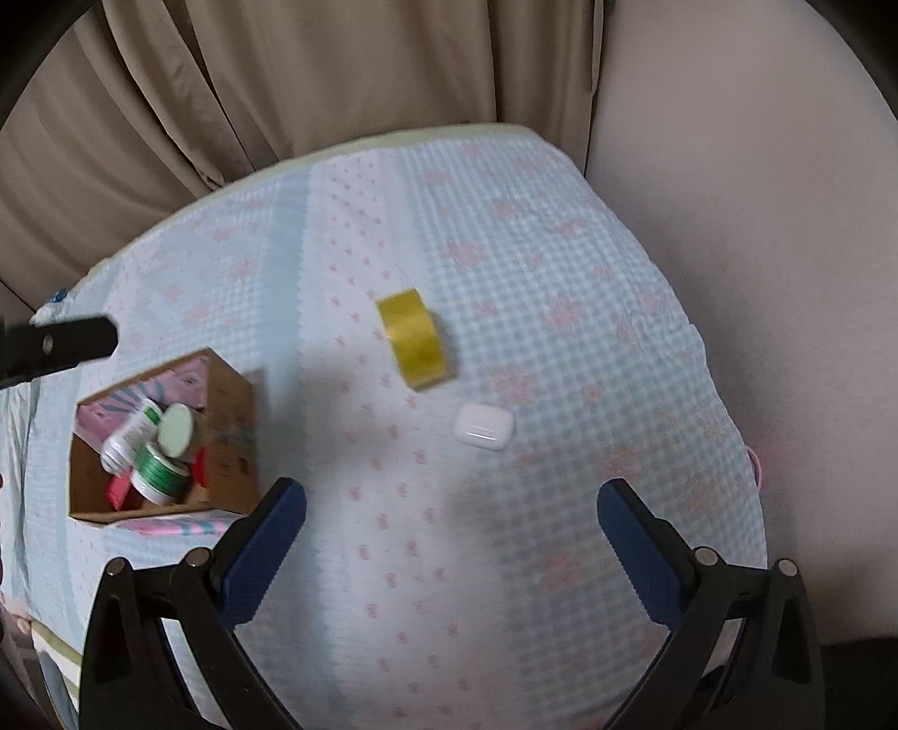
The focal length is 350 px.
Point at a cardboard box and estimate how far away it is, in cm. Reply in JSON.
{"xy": [232, 487], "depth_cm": 26.9}
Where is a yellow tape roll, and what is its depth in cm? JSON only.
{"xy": [413, 336], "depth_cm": 30.0}
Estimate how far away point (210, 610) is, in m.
0.05
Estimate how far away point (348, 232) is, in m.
0.47
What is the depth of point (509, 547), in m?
0.29
